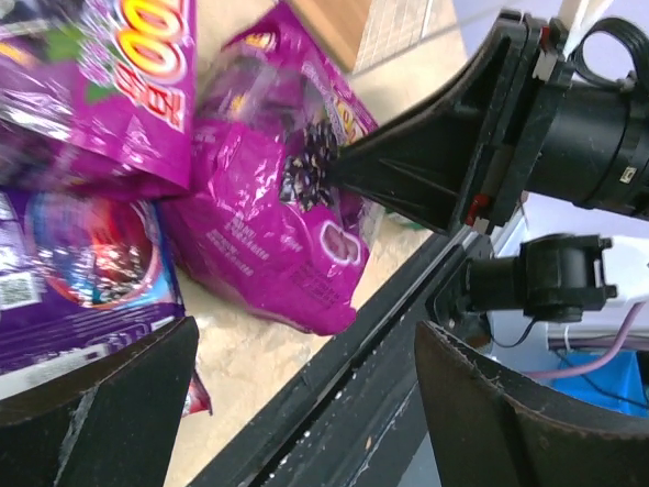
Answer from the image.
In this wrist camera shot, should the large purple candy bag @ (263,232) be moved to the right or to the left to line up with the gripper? Right
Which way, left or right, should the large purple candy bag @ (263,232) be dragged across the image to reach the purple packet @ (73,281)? Left
